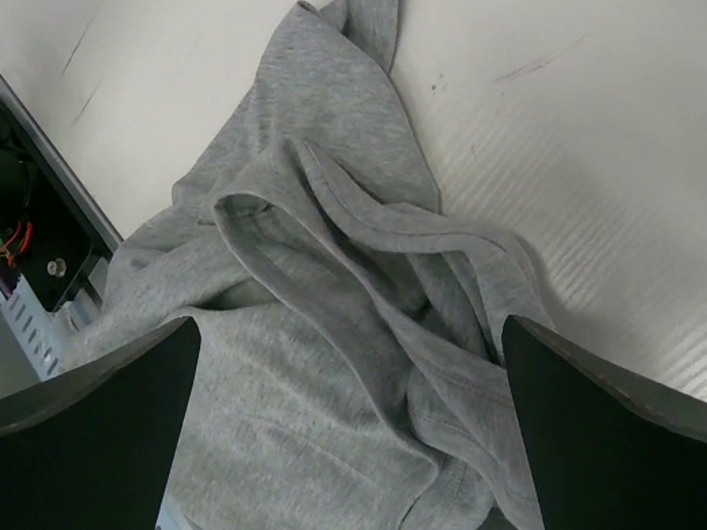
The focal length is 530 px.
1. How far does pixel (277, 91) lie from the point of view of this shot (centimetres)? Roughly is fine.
~29 cm.
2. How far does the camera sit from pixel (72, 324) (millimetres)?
~371 mm.
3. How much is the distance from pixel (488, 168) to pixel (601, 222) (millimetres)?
~56 mm.
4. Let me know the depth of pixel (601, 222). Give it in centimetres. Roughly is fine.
~23 cm.
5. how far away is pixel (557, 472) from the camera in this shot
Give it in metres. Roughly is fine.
~0.11 m.
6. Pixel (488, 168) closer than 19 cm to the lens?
Nope.
